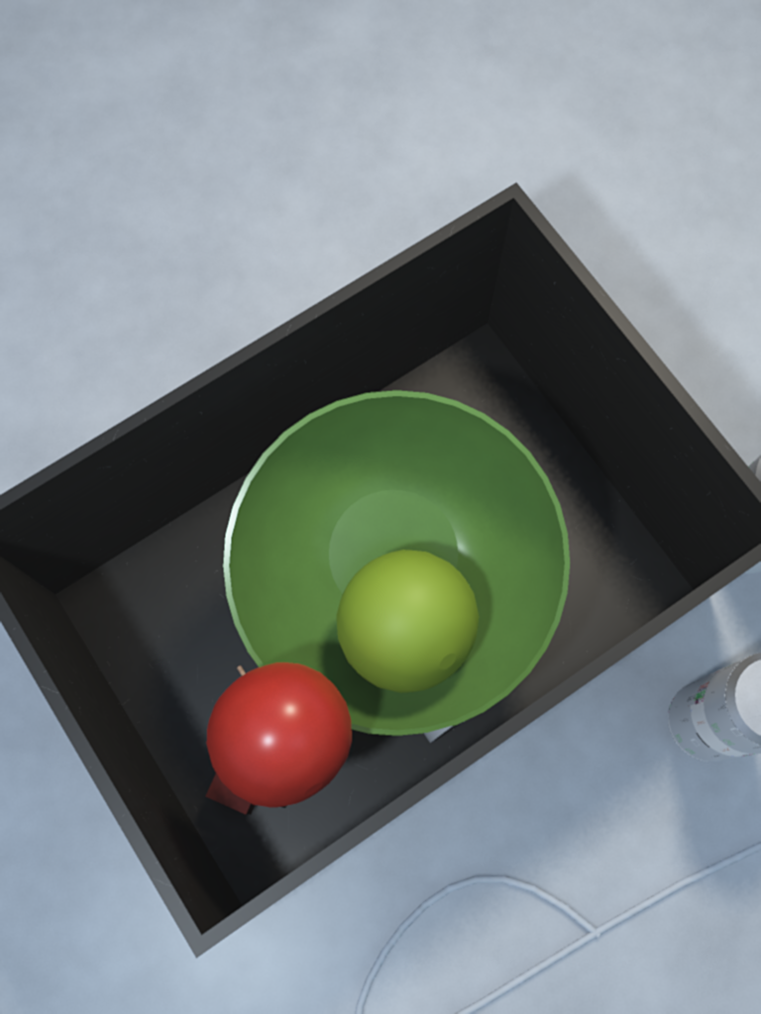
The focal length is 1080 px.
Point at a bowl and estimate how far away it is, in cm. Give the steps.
Pixel: (383, 503)
Edges: (256, 463), (542, 653)
Apparent size = √((542 - 256)² + (653 - 463)²) = 343 px
True size ≈ 19.3 cm
Distance from the camera = focal length · true size / apparent size = 1080 · 19.3 / 343 = 60.8 cm
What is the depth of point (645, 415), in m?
0.649
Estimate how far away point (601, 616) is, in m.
0.735
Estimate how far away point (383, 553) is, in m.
0.660
